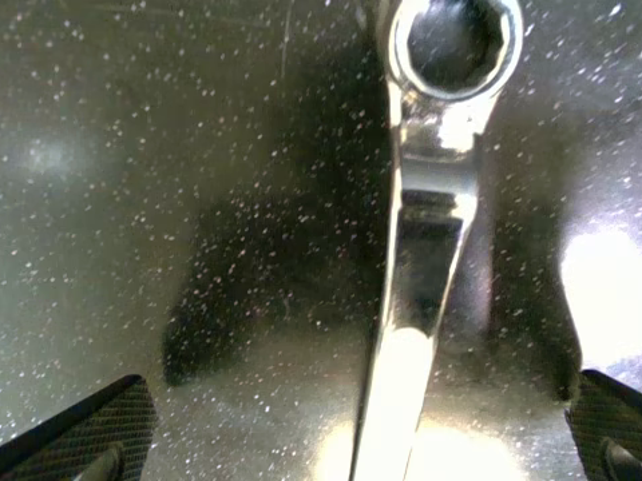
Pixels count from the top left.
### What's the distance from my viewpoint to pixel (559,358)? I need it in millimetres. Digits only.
94

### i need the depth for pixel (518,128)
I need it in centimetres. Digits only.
8.2

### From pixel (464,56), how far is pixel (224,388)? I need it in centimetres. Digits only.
8.9

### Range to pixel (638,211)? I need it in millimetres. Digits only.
83

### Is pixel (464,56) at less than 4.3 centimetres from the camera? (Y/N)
N

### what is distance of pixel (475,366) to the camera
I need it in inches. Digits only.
3.8

